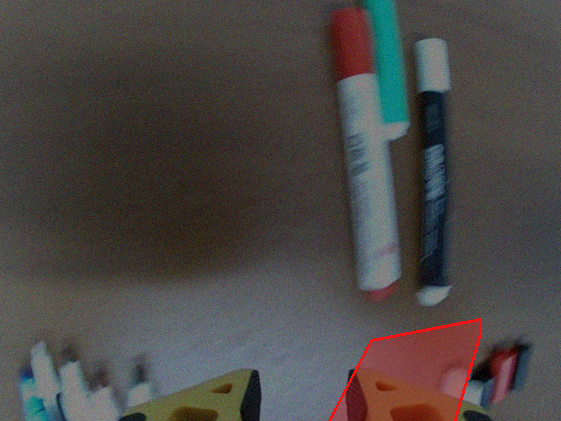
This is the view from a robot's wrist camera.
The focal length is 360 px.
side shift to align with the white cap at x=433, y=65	Right 7 centimetres.
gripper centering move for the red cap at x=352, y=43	Right 2 centimetres and up 8 centimetres.
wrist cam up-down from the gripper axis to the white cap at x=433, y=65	Up 7 centimetres.
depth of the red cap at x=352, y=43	16 centimetres.
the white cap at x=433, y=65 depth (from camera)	17 centimetres.
